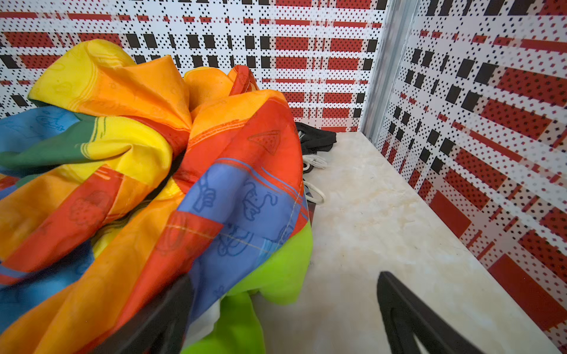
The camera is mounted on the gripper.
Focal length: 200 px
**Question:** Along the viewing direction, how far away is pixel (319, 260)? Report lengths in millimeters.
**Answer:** around 224 millimeters

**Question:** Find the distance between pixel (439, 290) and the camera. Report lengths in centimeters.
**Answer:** around 20.2 centimeters

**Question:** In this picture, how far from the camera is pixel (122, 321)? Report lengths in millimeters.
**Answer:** around 71 millimeters

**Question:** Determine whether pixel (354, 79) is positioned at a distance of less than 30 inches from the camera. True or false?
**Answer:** true

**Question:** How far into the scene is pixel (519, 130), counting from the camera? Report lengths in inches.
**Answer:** around 8.9 inches

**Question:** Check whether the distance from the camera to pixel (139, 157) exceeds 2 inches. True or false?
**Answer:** true

